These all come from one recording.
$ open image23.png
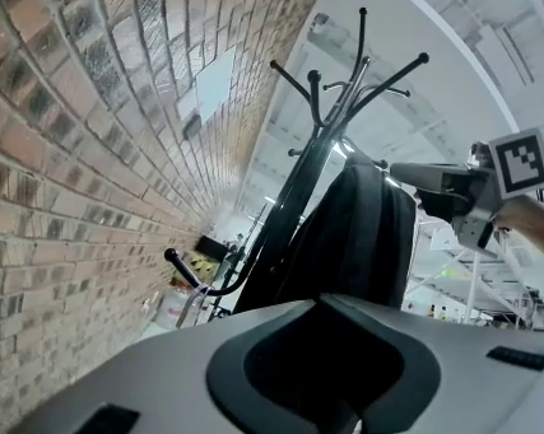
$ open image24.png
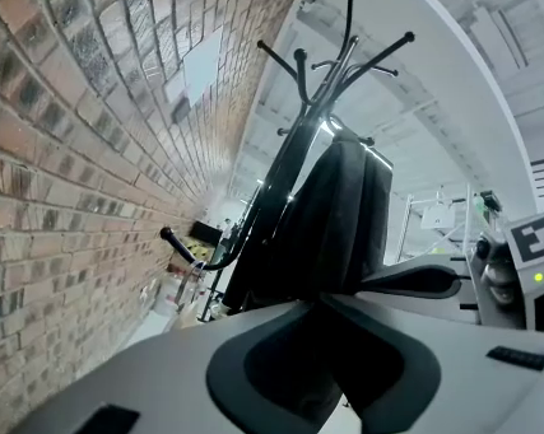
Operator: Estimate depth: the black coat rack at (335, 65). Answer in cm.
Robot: ~34.8cm.
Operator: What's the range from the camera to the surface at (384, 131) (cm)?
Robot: ~195.8cm.
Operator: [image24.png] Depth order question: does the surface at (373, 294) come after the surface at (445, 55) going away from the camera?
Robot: No.
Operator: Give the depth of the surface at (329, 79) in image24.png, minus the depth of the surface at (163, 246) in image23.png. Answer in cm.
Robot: -87.5cm.
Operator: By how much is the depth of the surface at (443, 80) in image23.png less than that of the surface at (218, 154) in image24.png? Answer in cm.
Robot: 106.5cm.
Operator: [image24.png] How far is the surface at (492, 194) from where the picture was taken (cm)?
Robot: ~106.5cm.
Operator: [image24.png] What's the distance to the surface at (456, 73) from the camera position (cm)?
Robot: ~77.0cm.
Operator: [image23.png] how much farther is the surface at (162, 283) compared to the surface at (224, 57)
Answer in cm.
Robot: ~110.7cm.
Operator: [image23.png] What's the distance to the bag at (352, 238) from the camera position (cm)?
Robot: ~16.7cm.
